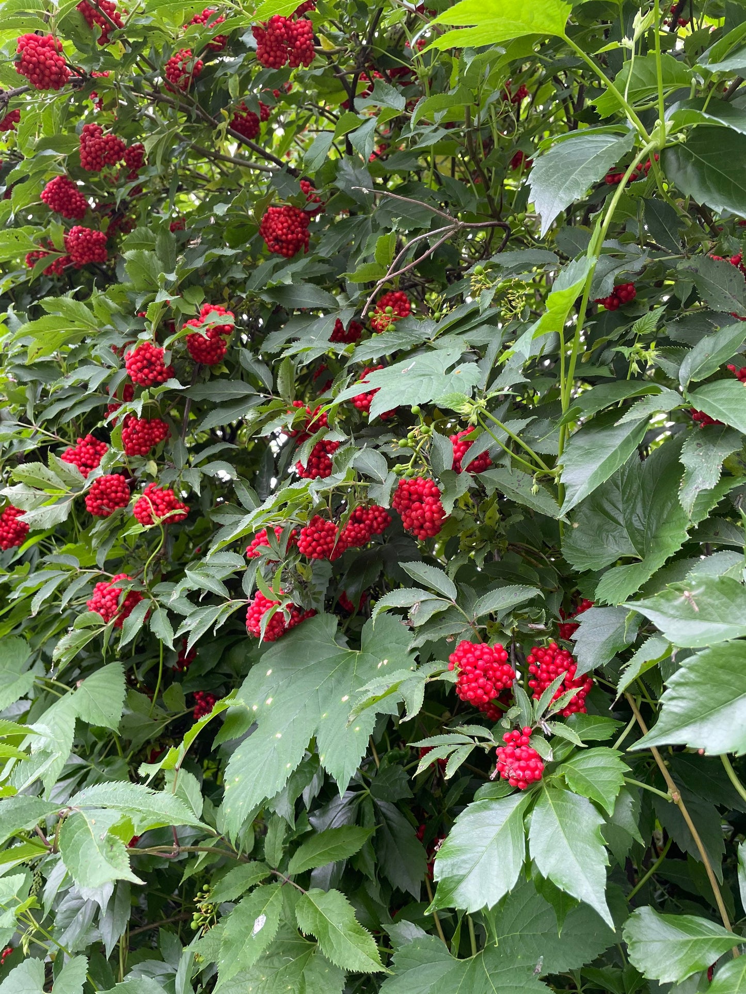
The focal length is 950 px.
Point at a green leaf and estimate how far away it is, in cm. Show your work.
Position in the image: (570, 847)
Endpoints: (545, 786), (610, 926)
Size in the image = √((610 - 545)² + (926 - 786)²) = 154 px
True size ≈ 8.5 cm
Distance = focal length · true size / size in the image = 950 · 8.5 / 154 = 52.4 cm
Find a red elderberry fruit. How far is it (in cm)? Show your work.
Position in the image: (553, 669)
Endpoints: (532, 648), (585, 710)
Size in the image = √((585 - 532)² + (710 - 648)²) = 82 px
True size ≈ 5.3 cm
Distance = focal length · true size / size in the image = 950 · 5.3 / 82 = 61.4 cm
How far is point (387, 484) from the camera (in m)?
0.705
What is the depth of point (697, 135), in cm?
59.5
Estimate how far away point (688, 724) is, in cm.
46.9
